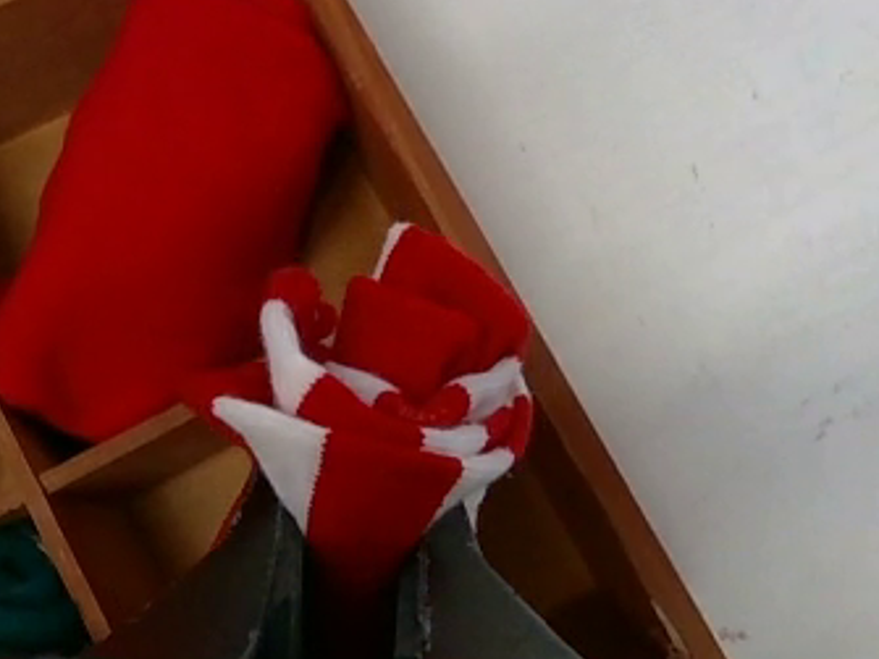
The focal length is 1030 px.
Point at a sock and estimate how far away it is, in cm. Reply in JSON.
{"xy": [177, 192], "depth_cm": 18.3}
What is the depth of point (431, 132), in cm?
23.3
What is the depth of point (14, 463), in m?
0.172
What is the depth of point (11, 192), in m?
0.225
